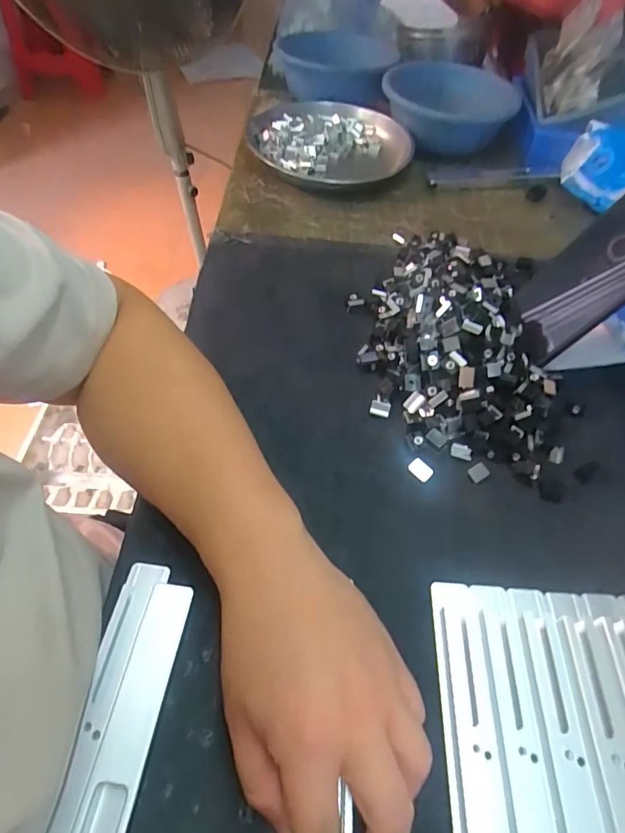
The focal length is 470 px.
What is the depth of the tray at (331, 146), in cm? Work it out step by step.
Endpoints: (246, 140), (414, 149)
Actual size ≈ 23.7 cm
Size in the image = √((414 - 246)² + (149 - 140)²) = 168 px
Depth = focal length × actual size / size in the image = 470 × 23.7 / 168 = 66.3 cm
